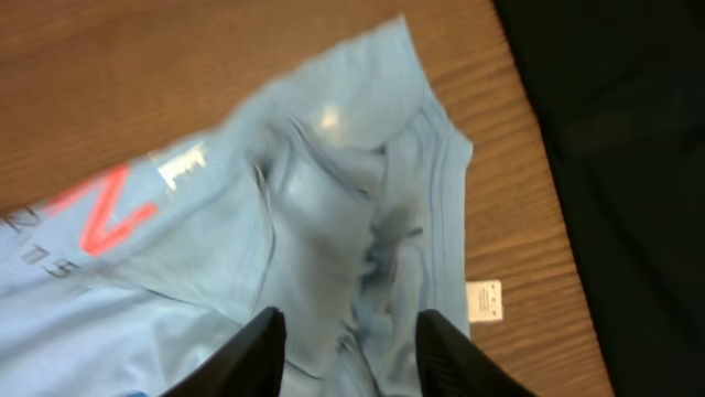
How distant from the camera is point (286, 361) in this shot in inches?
8.95

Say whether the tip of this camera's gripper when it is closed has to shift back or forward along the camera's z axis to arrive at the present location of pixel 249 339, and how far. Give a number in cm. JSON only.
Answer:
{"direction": "back", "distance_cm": 2.2}

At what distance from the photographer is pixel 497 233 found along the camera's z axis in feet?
0.77

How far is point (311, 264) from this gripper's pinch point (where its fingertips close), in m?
0.14

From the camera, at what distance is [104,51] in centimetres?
22.9

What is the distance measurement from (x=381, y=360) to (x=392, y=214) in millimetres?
95

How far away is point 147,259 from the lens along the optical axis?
0.740 feet

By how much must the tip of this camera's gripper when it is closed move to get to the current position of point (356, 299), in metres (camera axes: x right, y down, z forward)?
(0.005, 0.031, 0.136)

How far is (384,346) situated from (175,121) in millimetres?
199

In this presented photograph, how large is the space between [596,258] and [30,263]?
1.180ft

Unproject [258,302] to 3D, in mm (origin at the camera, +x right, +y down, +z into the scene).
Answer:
(-58, 68, 228)

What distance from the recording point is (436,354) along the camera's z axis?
7.5 centimetres

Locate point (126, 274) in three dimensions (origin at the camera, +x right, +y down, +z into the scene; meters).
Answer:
(-0.142, 0.049, 0.225)

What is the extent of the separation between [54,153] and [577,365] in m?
0.37

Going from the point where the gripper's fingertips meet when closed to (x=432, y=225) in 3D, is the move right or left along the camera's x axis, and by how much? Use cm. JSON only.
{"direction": "right", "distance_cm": 5.4}

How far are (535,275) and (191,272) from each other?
22.4 cm

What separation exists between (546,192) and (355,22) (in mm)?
168

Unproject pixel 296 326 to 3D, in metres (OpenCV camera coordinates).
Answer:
(-0.033, 0.083, 0.228)

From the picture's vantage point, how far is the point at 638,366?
9.15 inches

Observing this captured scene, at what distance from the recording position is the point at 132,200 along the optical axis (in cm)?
22.3

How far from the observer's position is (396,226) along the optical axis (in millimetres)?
233

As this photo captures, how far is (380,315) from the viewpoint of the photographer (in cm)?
23.2
